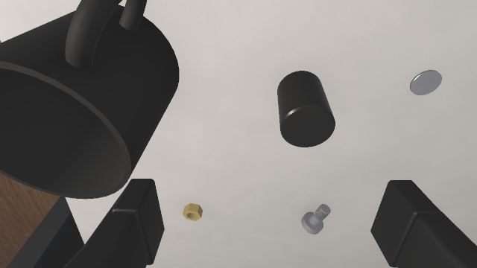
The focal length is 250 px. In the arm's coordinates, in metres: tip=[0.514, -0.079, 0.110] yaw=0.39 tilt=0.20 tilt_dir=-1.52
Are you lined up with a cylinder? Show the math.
Cylinder: at (304, 110)
Where the gripper would land: (266, 69)
Offset right in the image: about 0.021 m
Offset up in the image: about -0.002 m
Image right, in the arm's axes = (cos(yaw), sin(yaw)) = (cos(0.39), sin(0.39)) = (0.925, 0.380)
Image up, in the arm's axes = (-sin(yaw), cos(yaw)) = (-0.380, 0.925)
Move = offset right * image right + offset up * image up = 0.021 * (0.925, 0.380) + (-0.002) * (-0.380, 0.925) = (0.020, 0.006) m
Target = tip + move = (0.514, -0.079) + (0.020, 0.006) = (0.534, -0.073) m
Length of the move = sqrt(0.020^2 + 0.006^2) = 0.021 m
Lined up (within 0.02 m)? 0.021 >= 0.02, so no
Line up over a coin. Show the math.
Coin: at (425, 83)
Where the gripper would land: (266, 69)
Offset right in the image: about 0.111 m
Offset up in the image: about -0.004 m
Image right, in the arm's axes = (cos(yaw), sin(yaw)) = (cos(0.39), sin(0.39)) = (0.925, 0.380)
Image up, in the arm's axes = (-sin(yaw), cos(yaw)) = (-0.380, 0.925)
Move = offset right * image right + offset up * image up = 0.111 * (0.925, 0.380) + (-0.004) * (-0.380, 0.925) = (0.104, 0.038) m
Target = tip + move = (0.514, -0.079) + (0.104, 0.038) = (0.618, -0.041) m
Length of the move = sqrt(0.104^2 + 0.038^2) = 0.111 m
Lined up before the move (within 0.02 m)? 0.111 >= 0.02, so no
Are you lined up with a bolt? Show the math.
Bolt: at (315, 219)
Where the gripper would land: (266, 69)
Offset right in the image: about 0.063 m
Offset up in the image: about -0.161 m
Image right, in the arm's axes = (cos(yaw), sin(yaw)) = (cos(0.39), sin(0.39)) = (0.925, 0.380)
Image up, in the arm's axes = (-sin(yaw), cos(yaw)) = (-0.380, 0.925)
Move = offset right * image right + offset up * image up = 0.063 * (0.925, 0.380) + (-0.161) * (-0.380, 0.925) = (0.119, -0.125) m
Target = tip + move = (0.514, -0.079) + (0.119, -0.125) = (0.633, -0.204) m
Length of the move = sqrt(0.119^2 + (-0.125)^2) = 0.173 m
Lined up (within 0.02 m)? 0.173 >= 0.02, so no
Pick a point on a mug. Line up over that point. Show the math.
Mug: at (109, 85)
Where the gripper would land: (266, 69)
Offset right in the image: about -0.072 m
Offset up in the image: about 0.025 m, ignoring height (the point only appears below the landing spot because of the viewpoint)
Image right, in the arm's axes = (cos(yaw), sin(yaw)) = (cos(0.39), sin(0.39)) = (0.925, 0.380)
Image up, in the arm's axes = (-sin(yaw), cos(yaw)) = (-0.380, 0.925)
Move = offset right * image right + offset up * image up = -0.072 * (0.925, 0.380) + 0.025 * (-0.380, 0.925) = (-0.076, -0.004) m
Target = tip + move = (0.514, -0.079) + (-0.076, -0.004) = (0.438, -0.083) m
Length of the move = sqrt((-0.076)^2 + (-0.004)^2) = 0.076 m
Lined up before the move (within 0.02 m)? 0.076 >= 0.02, so no
